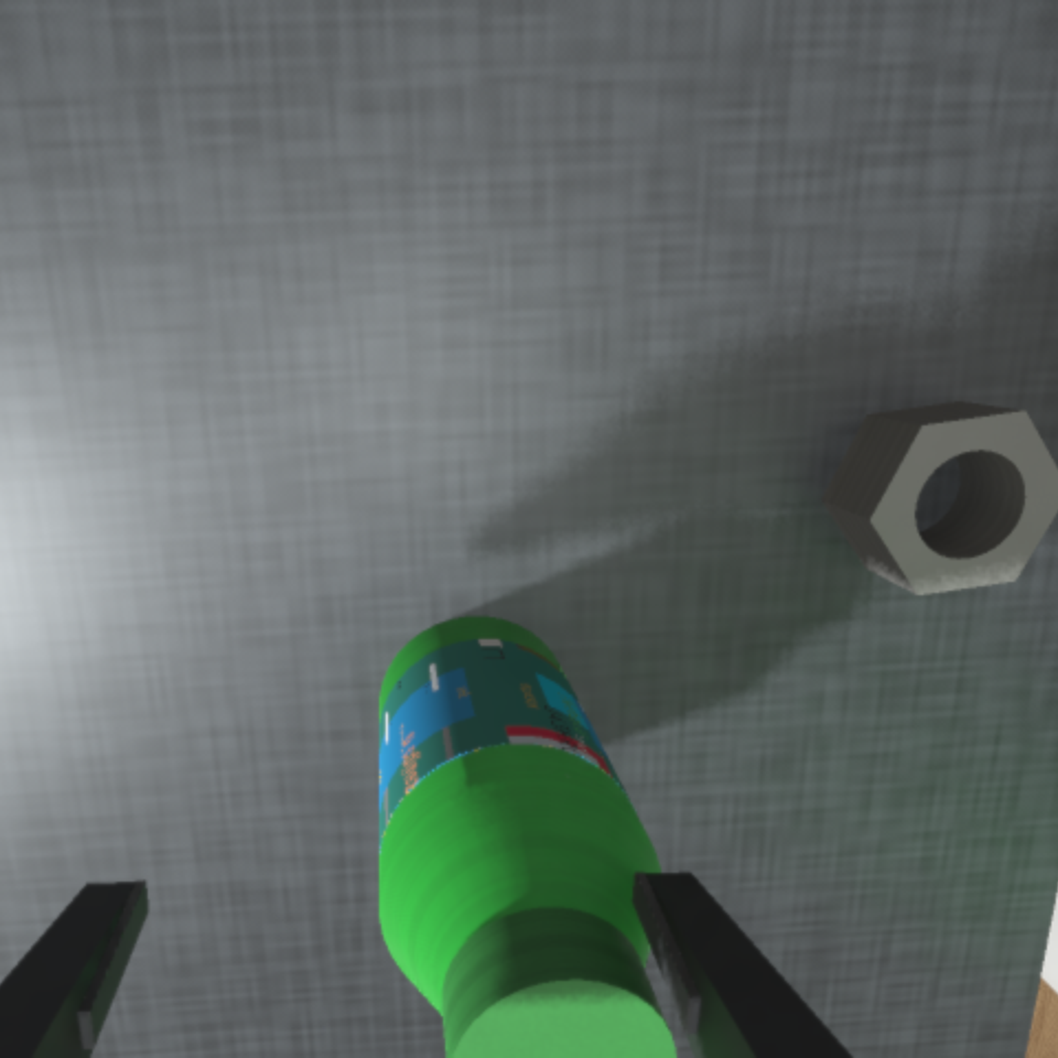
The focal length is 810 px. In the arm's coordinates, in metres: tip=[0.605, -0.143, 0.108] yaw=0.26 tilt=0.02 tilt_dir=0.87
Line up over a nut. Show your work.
Nut: pixel (979, 512)
Spot straight below the gripper: (387, 655)
Offset right in the picture ≈ 0.138 m
Offset up in the picture ≈ 0.037 m
Picture right, in the arm's axes = (cos(yaw), sin(yaw)) = (cos(0.26), sin(0.26)) = (0.966, 0.257)
Picture up, in the arm's axes = (-sin(yaw), cos(yaw)) = (-0.257, 0.966)
Move = offset right × picture right + offset up × picture up = 0.138 × (0.966, 0.257) + 0.037 × (-0.257, 0.966) = (0.124, 0.071) m
New position = tip + move = (0.605, -0.143) + (0.124, 0.071) = (0.729, -0.072) m
Distance to move = √(0.124² + 0.071²) = 0.143 m
Lined up before the move (within 0.02 m)? 0.143 ≥ 0.02, so no
